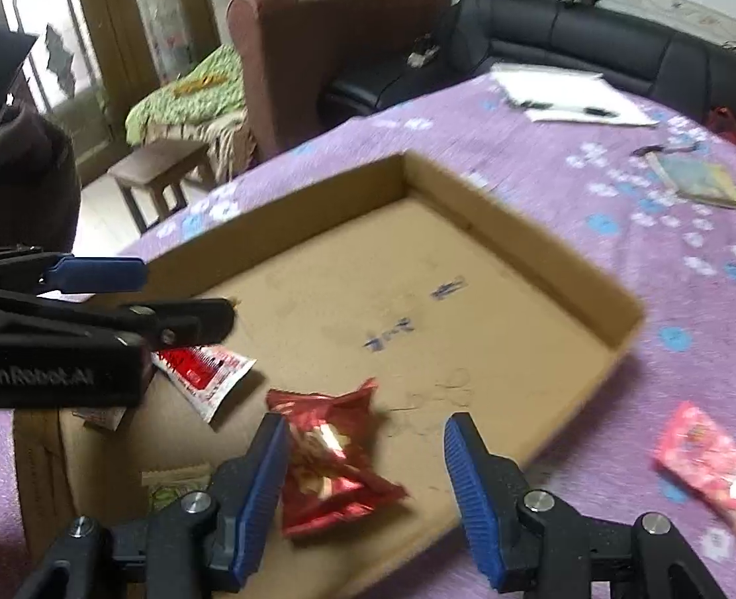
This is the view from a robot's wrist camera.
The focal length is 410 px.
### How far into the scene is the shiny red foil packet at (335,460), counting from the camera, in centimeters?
approx. 14.3 cm

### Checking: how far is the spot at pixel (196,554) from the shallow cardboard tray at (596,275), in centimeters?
approx. 20.5 cm

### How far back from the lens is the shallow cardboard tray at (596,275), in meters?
approx. 0.186 m

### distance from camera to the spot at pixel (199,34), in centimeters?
approx. 252.0 cm

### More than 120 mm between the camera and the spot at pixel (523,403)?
yes

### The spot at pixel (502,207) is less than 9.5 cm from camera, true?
no

